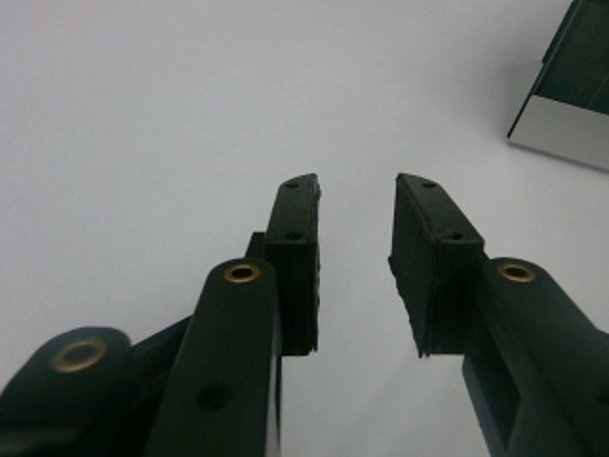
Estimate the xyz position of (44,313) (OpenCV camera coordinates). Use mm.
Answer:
(-110, 36, 182)

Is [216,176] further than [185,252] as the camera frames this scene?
Yes

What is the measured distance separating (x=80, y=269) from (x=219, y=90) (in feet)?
0.43

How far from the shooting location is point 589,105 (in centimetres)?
20.9

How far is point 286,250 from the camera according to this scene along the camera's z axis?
0.277 feet

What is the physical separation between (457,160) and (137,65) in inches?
8.18

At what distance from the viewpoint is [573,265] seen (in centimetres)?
19.8

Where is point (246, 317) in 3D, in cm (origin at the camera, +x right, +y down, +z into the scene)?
(-0.9, 1.4, 6.8)

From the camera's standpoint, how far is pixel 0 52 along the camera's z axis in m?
0.27

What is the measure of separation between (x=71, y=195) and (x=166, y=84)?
9.1 centimetres

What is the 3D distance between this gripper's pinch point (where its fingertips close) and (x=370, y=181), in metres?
0.12

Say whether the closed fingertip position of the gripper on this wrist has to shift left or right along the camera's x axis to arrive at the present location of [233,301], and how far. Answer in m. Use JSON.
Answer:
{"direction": "left", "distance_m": 0.024}

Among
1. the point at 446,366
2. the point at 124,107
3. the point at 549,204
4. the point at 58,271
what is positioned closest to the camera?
the point at 446,366

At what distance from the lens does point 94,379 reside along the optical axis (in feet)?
0.19

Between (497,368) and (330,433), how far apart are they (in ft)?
0.35

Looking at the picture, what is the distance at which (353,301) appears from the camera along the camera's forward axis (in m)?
0.19

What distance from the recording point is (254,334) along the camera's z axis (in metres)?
0.06

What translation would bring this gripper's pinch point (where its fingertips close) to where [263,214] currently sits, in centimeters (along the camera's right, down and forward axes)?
(-3.2, -0.3, 10.4)

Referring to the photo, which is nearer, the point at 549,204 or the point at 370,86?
the point at 549,204

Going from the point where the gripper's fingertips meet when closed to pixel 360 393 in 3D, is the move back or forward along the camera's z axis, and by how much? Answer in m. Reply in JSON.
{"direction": "forward", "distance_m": 0.059}

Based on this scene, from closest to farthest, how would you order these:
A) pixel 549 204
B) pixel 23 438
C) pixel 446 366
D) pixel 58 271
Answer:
pixel 23 438 → pixel 446 366 → pixel 58 271 → pixel 549 204

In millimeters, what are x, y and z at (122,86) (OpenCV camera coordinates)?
(-110, -86, 258)

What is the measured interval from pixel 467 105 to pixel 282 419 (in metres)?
0.21

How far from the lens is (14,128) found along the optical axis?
0.24 m

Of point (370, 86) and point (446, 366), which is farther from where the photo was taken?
point (370, 86)

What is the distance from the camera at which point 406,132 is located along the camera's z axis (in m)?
0.24

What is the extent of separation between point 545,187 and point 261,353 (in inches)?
8.68
